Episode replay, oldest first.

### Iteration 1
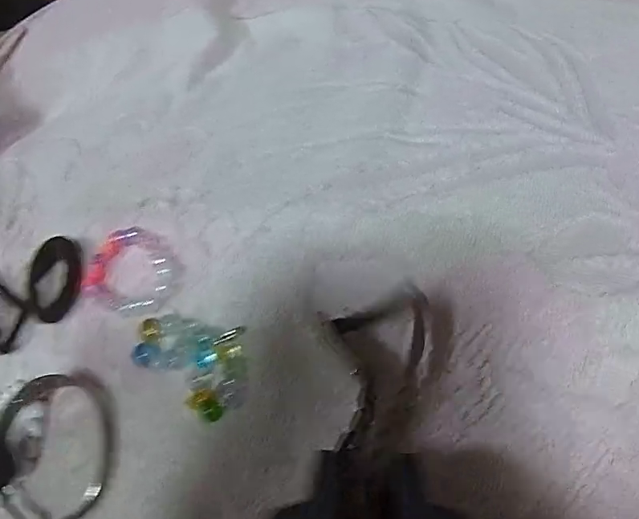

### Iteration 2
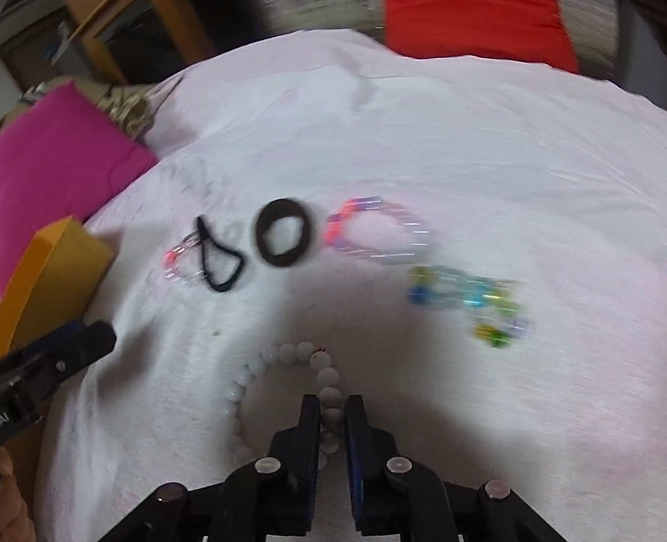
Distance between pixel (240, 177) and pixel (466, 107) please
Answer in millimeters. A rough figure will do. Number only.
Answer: 225
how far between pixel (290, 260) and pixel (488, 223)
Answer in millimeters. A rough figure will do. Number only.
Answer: 117
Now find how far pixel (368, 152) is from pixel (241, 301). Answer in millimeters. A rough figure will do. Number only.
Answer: 150
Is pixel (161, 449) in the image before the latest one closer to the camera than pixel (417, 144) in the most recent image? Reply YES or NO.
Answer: YES
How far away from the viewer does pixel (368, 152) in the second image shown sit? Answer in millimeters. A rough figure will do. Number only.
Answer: 240
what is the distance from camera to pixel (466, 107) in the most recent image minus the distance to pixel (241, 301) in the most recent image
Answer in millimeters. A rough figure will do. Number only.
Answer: 74
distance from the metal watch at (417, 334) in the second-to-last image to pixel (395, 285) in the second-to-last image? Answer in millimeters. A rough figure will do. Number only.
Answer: 20
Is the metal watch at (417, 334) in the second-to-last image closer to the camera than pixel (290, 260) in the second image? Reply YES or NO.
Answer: YES
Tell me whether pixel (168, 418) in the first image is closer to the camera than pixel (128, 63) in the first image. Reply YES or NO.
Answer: YES
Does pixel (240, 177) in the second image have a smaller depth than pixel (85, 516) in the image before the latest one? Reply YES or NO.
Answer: NO
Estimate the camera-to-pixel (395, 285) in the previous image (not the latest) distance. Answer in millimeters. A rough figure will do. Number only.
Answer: 162
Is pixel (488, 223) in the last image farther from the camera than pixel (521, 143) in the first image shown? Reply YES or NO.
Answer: NO
